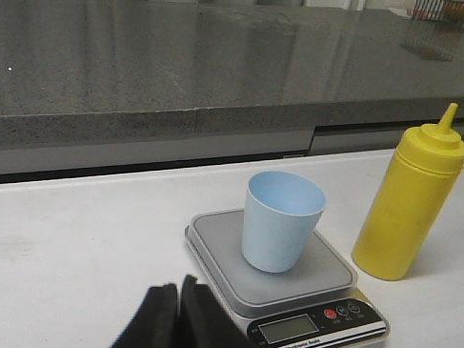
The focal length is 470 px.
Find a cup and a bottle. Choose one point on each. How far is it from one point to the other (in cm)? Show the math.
Cup: pixel (284, 202), depth ≈ 47.6 cm
Bottle: pixel (430, 156), depth ≈ 44.3 cm
Gap in the image plane ≈ 13.6 cm
Depth gap = 47.6 − 44.3 = 3.3 cm
Distance = √(gap in the image plane² + depth gap²) = √(13.6² + 3.3²) = 14.0 cm
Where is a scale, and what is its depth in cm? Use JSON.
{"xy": [307, 317], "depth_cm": 45.0}
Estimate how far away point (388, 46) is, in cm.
101.4
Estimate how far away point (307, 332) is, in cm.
43.5
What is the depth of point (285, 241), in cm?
43.6
